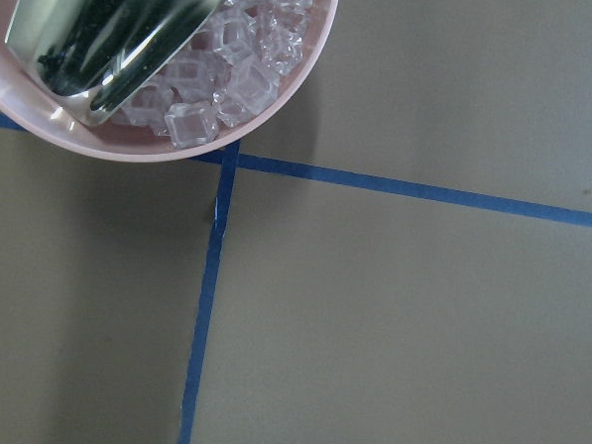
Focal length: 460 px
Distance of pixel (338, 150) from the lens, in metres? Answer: 0.328 m.
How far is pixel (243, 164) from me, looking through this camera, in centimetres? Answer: 32.6 cm.
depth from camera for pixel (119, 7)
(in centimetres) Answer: 24.3 cm.
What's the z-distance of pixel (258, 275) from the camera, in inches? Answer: 13.0 in.
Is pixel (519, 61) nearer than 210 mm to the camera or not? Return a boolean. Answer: False
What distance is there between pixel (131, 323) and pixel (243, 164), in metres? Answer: 0.138 m.
